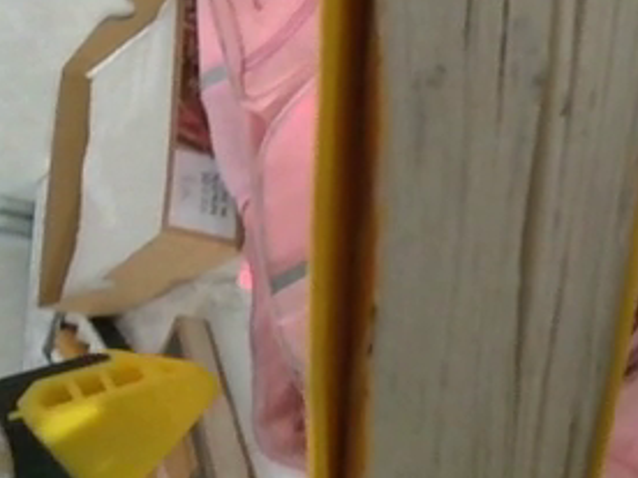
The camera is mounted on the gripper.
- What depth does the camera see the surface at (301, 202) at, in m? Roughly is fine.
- 0.43 m.
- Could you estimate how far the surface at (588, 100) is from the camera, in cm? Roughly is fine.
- 5 cm.
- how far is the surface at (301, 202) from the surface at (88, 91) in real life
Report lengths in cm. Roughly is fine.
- 42 cm.
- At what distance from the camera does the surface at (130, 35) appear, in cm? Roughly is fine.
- 74 cm.
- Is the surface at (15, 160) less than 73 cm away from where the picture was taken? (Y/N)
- N.
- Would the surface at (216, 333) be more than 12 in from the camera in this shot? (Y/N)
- Y.
